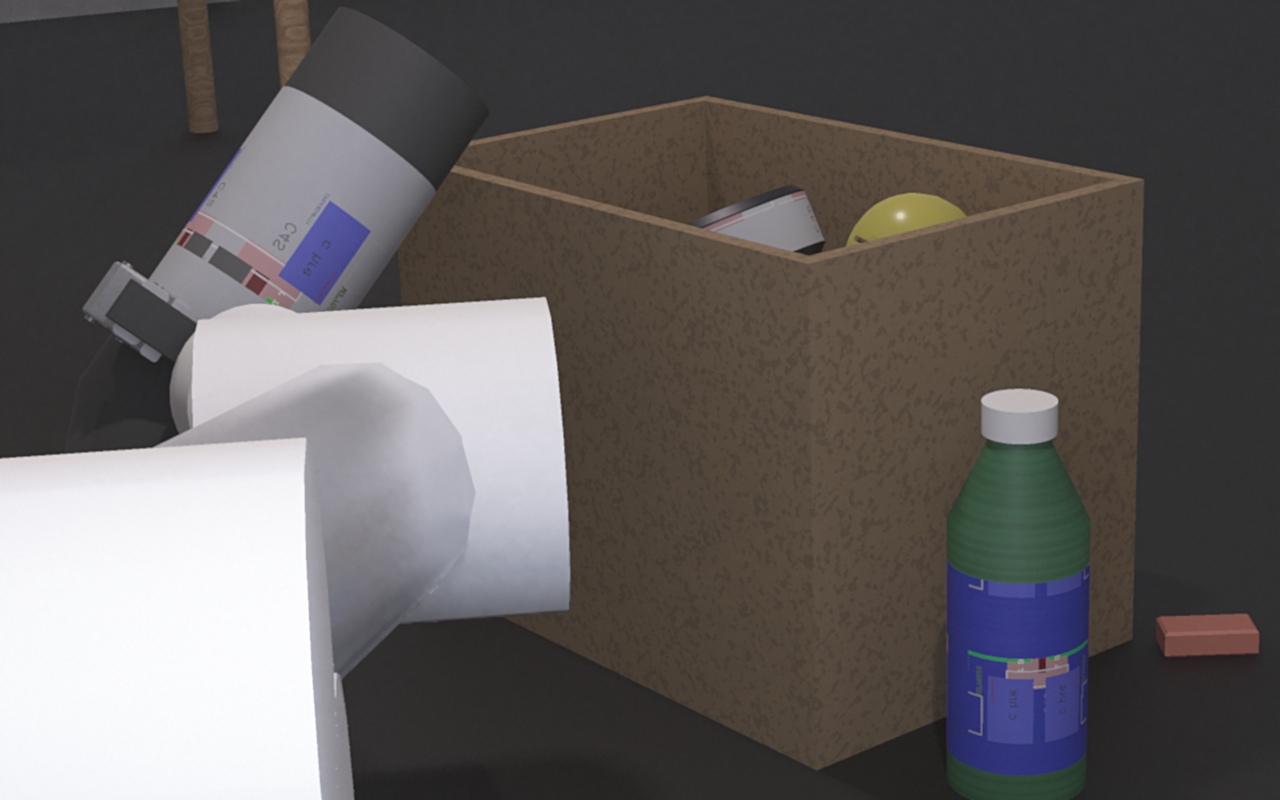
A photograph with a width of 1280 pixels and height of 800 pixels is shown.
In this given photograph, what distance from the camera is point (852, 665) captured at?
1024 millimetres

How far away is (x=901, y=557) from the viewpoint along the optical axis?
3.374 ft

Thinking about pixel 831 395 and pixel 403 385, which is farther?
pixel 831 395

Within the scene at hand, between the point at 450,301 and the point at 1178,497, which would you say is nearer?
the point at 450,301

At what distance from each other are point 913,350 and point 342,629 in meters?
0.436

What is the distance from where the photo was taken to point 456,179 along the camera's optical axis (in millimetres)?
1142

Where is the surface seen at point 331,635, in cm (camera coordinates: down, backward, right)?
(5.9, -61.0, -7.7)

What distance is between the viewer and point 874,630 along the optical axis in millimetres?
1028

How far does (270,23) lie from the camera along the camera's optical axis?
3043 mm

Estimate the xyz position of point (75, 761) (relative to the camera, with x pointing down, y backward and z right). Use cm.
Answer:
(7.3, -49.2, -11.4)

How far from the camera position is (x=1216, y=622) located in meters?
1.124

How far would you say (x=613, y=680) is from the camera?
111.9 centimetres

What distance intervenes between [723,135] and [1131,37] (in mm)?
1534

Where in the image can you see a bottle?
[1017,612]

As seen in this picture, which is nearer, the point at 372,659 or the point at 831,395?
the point at 831,395

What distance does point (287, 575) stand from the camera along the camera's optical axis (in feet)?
1.645

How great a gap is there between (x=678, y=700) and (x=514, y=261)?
0.701ft

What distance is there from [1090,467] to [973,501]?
0.150 metres
